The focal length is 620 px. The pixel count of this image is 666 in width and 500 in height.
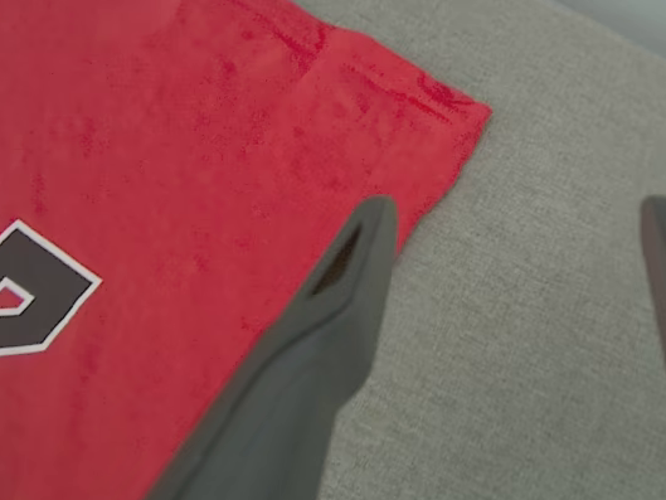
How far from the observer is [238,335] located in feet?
0.890

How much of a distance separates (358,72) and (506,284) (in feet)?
0.398

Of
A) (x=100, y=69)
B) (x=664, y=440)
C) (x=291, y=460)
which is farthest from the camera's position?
(x=100, y=69)

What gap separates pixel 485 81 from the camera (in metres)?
0.298

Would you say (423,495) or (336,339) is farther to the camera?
(423,495)

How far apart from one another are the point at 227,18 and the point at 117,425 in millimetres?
182

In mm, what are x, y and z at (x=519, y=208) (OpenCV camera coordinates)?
(85, -19, 277)

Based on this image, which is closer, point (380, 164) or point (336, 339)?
point (336, 339)

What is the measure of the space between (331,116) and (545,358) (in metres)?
0.145

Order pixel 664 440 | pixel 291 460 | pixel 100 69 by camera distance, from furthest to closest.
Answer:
1. pixel 100 69
2. pixel 664 440
3. pixel 291 460

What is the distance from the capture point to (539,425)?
0.832ft

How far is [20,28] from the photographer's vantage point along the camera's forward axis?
12.47 inches

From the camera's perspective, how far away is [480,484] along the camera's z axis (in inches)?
9.90

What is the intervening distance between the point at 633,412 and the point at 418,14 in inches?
8.73

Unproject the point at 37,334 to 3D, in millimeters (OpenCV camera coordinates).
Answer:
(-110, 31, 280)

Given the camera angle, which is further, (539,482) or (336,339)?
(539,482)

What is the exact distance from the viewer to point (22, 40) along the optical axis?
315 millimetres

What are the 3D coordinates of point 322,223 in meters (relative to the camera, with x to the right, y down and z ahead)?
(-0.004, -0.012, 0.279)

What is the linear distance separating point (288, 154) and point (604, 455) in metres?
0.189

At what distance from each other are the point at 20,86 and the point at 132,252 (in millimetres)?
95

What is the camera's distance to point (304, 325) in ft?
0.277

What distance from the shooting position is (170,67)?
305 mm

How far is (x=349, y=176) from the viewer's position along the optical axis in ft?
0.930
